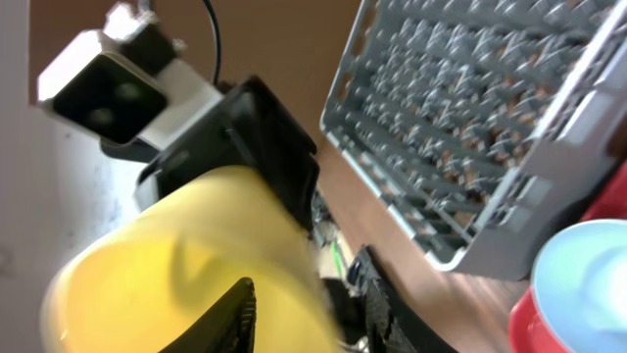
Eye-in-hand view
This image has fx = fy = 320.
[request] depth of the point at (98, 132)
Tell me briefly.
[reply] It's roughly 15.9 cm from the lens.
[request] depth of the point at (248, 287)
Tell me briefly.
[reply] It's roughly 8.6 cm from the lens.
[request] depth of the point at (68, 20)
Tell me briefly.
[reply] It's roughly 65.8 cm from the lens.
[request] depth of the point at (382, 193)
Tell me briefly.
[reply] It's roughly 48.2 cm from the lens.
